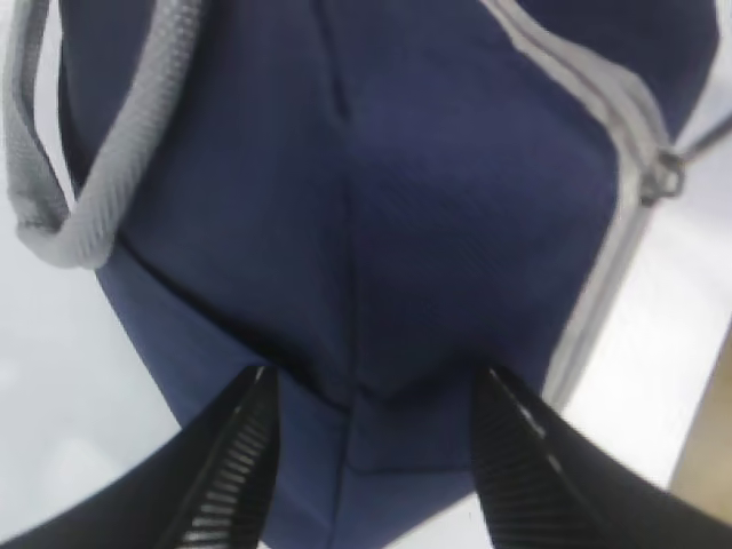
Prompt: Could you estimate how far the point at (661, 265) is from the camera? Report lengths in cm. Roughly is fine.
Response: 36

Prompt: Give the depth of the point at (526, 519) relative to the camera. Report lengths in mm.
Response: 86

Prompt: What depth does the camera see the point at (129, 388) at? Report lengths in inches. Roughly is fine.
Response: 11

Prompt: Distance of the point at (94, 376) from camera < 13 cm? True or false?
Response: False

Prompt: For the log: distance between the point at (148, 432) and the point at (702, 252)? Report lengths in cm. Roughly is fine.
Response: 35

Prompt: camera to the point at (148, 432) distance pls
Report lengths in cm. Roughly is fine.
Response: 27

